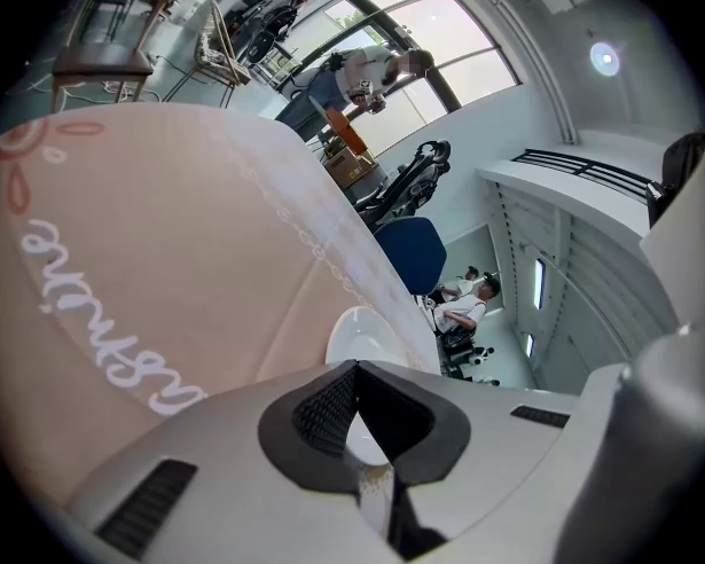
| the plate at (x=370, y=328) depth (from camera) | 197 mm. |
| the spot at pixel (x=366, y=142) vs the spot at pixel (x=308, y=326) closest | The spot at pixel (x=308, y=326). |
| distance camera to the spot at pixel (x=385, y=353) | 207 mm. |
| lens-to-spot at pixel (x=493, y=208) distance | 2840 mm. |
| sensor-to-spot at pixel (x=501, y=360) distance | 3763 mm. |
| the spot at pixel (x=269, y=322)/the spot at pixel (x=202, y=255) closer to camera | The spot at pixel (x=202, y=255). |
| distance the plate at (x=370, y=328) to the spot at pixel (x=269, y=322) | 119 mm. |
